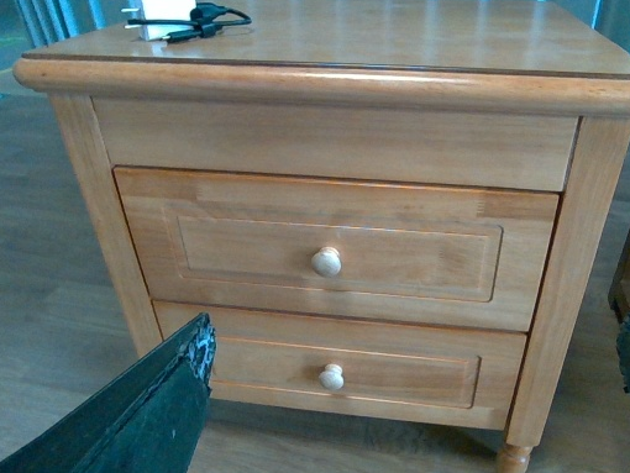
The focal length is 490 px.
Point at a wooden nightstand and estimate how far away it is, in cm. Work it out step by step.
Position in the image: (367, 180)
Opposite edges: (54, 105), (591, 260)
Apparent size = √((591 - 54)² + (260 - 105)²) = 559 px
Real size ≈ 45.0 cm
Distance = focal length · real size / apparent size = 490 · 45.0 / 559 = 39.4 cm
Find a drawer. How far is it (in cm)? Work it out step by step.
Position in the image: (455, 257)
Opposite edges: (132, 236), (544, 262)
Apparent size = √((544 - 132)² + (262 - 236)²) = 413 px
Real size ≈ 36.6 cm
Distance = focal length · real size / apparent size = 490 · 36.6 / 413 = 43.4 cm
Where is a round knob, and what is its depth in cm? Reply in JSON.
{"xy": [325, 263], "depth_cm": 41.9}
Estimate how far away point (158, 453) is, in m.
0.077
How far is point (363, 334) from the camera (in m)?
0.482
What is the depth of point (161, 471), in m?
0.078
